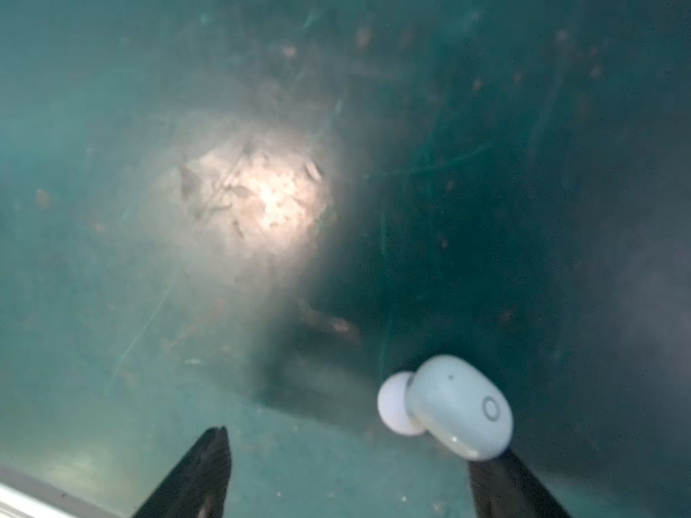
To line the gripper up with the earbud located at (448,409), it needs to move 1.7 centimetres right.
